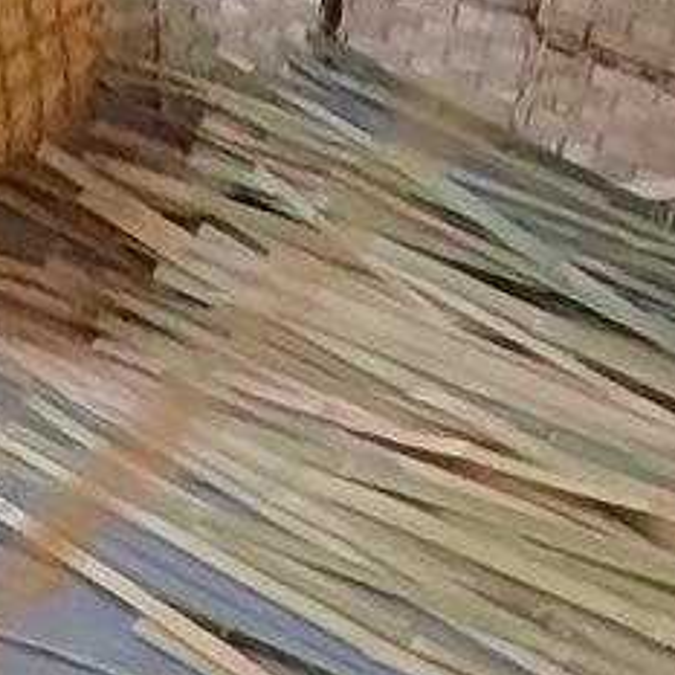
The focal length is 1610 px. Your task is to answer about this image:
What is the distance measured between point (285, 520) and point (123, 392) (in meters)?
0.181

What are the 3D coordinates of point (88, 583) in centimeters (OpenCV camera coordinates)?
(-17.0, 16.8, 109.3)

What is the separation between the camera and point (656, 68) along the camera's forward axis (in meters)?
1.337

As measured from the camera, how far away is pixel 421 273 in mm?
1302

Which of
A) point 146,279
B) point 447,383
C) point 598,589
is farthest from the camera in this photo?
point 146,279

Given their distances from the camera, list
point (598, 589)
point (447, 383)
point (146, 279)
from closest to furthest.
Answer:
point (598, 589), point (447, 383), point (146, 279)

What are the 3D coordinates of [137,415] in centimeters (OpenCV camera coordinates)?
(-15.3, 6.0, 122.6)

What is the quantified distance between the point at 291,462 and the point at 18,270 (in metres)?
0.334

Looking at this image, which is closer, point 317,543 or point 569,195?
point 317,543

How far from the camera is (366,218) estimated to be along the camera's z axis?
1.345m

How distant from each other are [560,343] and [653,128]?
0.215 m

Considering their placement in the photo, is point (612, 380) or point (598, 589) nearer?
point (598, 589)

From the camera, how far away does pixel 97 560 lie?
1109 mm

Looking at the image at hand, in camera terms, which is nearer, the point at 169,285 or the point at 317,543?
the point at 317,543

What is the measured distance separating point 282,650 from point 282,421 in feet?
0.702

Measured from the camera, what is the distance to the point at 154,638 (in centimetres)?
105.9

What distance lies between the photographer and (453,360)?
4.082 feet

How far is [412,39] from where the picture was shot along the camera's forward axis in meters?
1.460

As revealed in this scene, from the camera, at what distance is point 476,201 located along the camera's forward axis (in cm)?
135.1

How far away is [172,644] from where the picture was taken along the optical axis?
3.454 ft

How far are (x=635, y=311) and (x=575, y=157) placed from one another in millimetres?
177

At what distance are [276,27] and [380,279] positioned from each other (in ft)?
1.026

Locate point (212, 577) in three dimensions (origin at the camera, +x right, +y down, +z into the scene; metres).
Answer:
(-0.086, 0.166, 1.110)
